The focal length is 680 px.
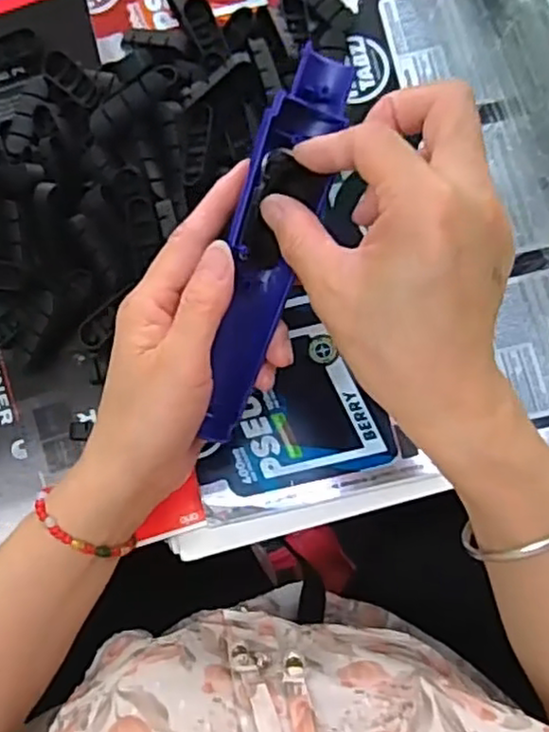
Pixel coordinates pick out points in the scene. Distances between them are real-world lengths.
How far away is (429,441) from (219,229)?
13.0 centimetres

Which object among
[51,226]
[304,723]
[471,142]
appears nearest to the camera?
[304,723]

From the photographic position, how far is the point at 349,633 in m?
0.37

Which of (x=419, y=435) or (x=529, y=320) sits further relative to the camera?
(x=529, y=320)

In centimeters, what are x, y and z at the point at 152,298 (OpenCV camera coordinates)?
(-5.5, -2.8, 29.9)

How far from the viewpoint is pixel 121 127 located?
0.39 metres

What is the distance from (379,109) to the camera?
29.9 cm

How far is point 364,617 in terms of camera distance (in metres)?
0.46

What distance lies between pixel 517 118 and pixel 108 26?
0.25 m

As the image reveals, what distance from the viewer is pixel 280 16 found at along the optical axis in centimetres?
43.5

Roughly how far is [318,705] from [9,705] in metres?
0.16

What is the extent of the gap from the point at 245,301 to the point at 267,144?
0.07 metres

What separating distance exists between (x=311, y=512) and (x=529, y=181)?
8.58 inches

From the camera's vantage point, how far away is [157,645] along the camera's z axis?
12.26 inches

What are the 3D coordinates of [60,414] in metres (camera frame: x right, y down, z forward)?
(-0.128, 0.029, 0.390)

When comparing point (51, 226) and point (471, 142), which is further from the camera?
point (51, 226)

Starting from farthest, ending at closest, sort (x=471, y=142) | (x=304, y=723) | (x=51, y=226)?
(x=51, y=226) → (x=471, y=142) → (x=304, y=723)

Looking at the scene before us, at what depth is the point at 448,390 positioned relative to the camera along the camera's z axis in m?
0.27

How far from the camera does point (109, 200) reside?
1.239ft

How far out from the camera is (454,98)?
282mm

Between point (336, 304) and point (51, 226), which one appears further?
point (51, 226)

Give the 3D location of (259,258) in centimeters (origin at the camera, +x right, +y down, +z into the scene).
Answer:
(-0.8, -4.9, 32.6)

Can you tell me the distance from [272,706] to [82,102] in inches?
13.51
